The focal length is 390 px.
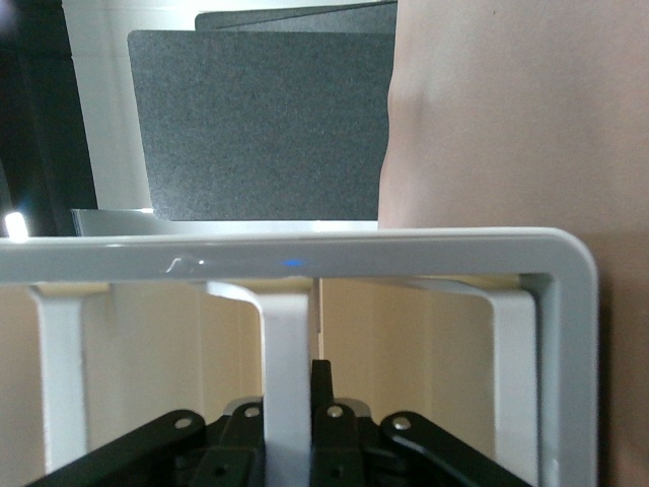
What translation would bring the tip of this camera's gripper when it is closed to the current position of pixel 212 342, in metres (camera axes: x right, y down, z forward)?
(-0.046, -0.016, 0.026)

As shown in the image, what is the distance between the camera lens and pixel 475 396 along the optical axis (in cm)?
13.5

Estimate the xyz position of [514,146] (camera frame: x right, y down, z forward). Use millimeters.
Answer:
(80, -44, 168)

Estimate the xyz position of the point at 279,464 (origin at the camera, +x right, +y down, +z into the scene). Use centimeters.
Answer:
(-1.3, 5.7, 10.4)

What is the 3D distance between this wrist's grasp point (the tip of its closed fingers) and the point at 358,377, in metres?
0.101

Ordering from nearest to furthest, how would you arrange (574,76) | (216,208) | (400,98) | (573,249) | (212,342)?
(573,249)
(574,76)
(212,342)
(400,98)
(216,208)

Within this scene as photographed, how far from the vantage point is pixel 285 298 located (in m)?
0.103

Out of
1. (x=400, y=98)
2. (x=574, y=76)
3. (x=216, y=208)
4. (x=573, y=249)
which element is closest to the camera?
(x=573, y=249)

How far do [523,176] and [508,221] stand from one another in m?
0.022

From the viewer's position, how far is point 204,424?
112mm

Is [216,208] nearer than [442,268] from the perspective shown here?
No

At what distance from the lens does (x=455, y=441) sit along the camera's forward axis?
104 mm

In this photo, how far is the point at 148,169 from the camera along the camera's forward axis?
99.43 inches

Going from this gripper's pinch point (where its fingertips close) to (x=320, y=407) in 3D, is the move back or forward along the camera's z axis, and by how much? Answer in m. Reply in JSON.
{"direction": "back", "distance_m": 0.043}

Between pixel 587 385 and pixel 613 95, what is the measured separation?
83 millimetres

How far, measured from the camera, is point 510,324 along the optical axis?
0.116 m

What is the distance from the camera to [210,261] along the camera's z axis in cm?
10.1

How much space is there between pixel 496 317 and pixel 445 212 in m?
0.152

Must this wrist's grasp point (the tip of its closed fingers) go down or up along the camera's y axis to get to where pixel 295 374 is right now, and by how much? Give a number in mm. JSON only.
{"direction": "up", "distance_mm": 29}

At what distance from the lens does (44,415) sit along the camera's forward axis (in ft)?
0.371

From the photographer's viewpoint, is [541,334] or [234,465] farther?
[541,334]

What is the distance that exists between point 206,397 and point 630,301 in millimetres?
171

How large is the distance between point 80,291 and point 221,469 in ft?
0.214

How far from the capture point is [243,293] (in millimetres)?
104

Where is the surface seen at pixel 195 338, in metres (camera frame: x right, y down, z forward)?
(-0.060, 0.041, 0.177)

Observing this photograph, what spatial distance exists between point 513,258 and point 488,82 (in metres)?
0.124
